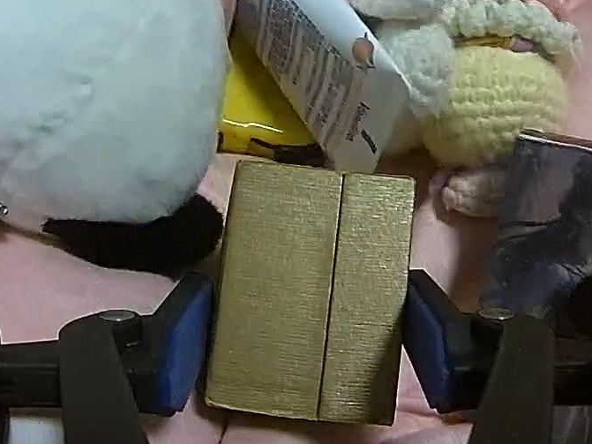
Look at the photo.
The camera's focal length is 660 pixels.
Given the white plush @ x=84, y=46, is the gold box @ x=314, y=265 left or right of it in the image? Right
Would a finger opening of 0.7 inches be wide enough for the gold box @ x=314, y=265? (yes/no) No
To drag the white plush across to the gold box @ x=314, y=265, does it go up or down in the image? Down
